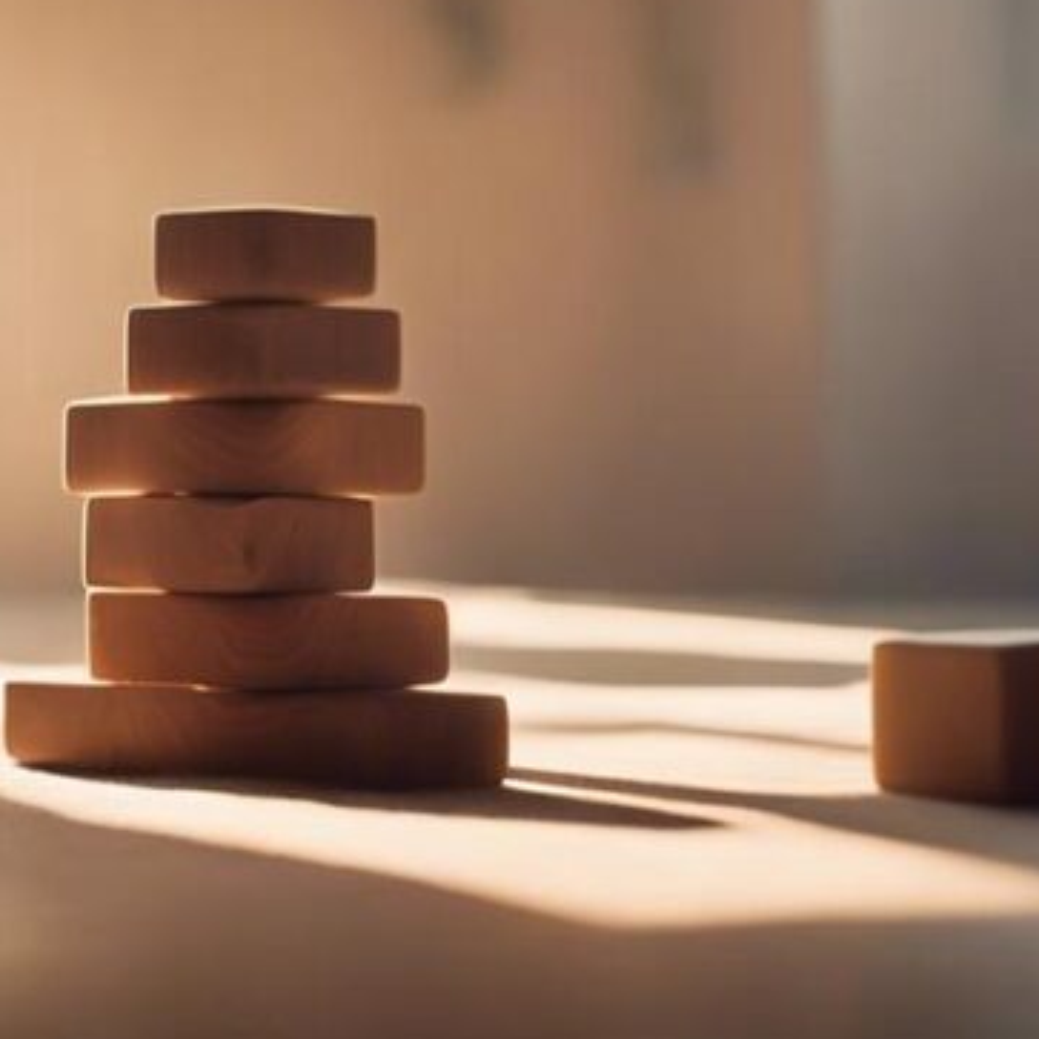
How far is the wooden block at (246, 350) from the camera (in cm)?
376.2
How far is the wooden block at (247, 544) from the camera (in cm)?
371.9
